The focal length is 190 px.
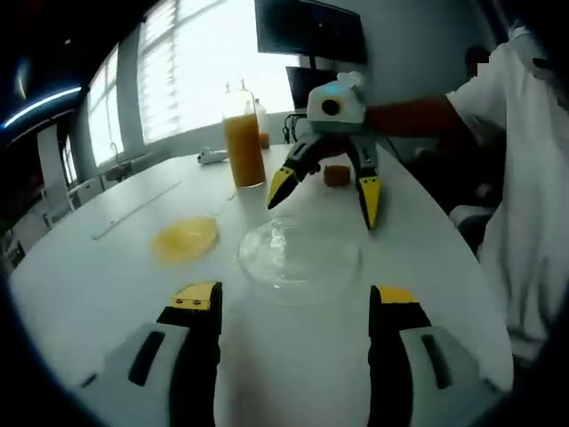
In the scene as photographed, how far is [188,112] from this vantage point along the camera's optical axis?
4.399 feet

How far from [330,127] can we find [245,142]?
156 mm

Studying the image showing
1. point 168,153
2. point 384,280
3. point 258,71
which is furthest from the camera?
point 168,153

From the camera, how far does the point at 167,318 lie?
6.1 cm

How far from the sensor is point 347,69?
888mm

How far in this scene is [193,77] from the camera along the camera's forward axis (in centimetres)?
118.6

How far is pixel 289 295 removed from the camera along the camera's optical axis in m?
0.143

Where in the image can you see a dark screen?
(308, 32)

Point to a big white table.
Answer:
[80, 293]

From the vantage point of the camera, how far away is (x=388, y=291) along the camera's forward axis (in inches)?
3.54

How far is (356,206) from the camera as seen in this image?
0.826ft

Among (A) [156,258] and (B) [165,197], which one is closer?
(A) [156,258]

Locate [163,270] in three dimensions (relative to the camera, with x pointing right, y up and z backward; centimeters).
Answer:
(-15.0, -7.7, -17.4)

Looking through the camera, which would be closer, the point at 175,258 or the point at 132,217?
the point at 175,258

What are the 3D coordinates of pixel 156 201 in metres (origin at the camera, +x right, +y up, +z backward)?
(-0.312, 0.008, -0.358)

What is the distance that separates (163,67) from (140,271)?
6.788ft

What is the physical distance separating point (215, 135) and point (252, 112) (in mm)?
1256

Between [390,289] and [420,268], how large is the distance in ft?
0.246

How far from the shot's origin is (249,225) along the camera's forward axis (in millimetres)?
241
